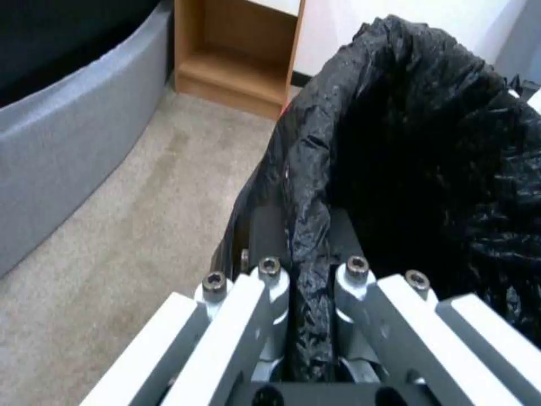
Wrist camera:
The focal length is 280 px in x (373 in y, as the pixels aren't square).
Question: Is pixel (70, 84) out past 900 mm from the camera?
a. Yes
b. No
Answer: b

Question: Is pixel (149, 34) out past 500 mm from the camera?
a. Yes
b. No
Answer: a

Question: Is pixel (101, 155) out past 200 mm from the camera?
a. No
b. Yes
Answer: b

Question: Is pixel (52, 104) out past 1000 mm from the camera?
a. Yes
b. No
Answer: b

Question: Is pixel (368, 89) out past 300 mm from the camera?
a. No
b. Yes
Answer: a

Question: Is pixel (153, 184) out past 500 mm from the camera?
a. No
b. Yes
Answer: b

